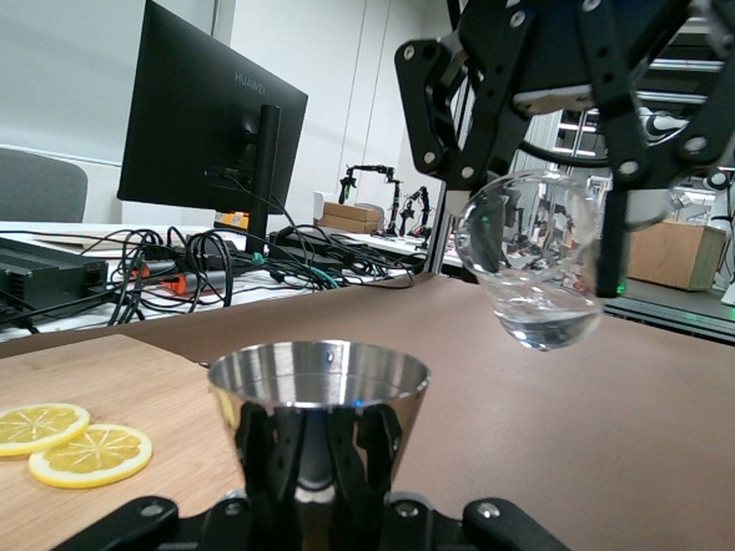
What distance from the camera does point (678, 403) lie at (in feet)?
1.99

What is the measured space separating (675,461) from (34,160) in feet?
6.33

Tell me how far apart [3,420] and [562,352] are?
71.4cm

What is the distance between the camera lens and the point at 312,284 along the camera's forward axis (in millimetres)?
966

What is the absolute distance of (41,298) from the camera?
19.60 inches

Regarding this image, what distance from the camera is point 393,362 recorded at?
0.421 ft

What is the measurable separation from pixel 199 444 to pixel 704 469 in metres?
0.43

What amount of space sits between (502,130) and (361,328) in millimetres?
488

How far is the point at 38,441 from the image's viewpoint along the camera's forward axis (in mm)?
255

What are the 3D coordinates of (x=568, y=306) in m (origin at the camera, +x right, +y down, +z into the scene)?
(0.081, 0.012, 0.196)

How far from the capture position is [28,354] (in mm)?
378

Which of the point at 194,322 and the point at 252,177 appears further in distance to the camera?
the point at 252,177

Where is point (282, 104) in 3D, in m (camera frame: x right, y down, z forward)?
(-0.207, -0.416, 1.179)

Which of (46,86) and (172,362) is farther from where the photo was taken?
(46,86)

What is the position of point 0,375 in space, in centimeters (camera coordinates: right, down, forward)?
(-26.1, 7.2, 33.5)

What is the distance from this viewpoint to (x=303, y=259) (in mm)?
1118

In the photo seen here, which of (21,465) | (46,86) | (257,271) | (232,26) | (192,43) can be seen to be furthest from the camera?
(232,26)

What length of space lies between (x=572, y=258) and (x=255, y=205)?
929 millimetres

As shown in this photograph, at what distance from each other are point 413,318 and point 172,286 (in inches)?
15.05

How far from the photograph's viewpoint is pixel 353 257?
3.967 feet

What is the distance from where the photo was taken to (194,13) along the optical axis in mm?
2835

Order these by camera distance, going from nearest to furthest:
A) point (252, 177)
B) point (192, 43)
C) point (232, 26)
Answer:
point (192, 43), point (252, 177), point (232, 26)

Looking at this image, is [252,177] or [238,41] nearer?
[252,177]
